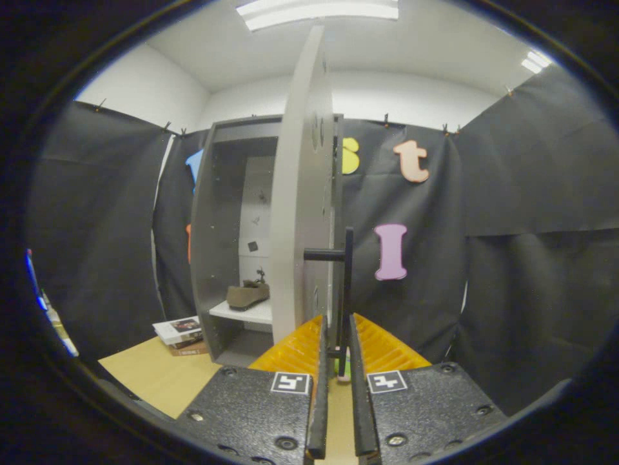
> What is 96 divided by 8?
12
> Distance from the white shelf at (247, 313) to the shoe cabinet at (205, 258)? I need it in cm.
The real-world distance between the shoe cabinet at (205, 258) and the white shelf at (247, 313) is approximately 22.0 centimetres.
> Pick the farther one: pixel (411, 232) or the white shelf at (247, 313).
Of pixel (411, 232) and the white shelf at (247, 313), the one farther from the camera is pixel (411, 232).
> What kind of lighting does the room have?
Bright ceiling lights
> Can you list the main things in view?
Gripper, cabinet, door handle, shoe, wall letters, black curtains
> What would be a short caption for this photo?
Robot gripper at an open cabinet door
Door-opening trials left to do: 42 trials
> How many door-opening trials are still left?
42 trials
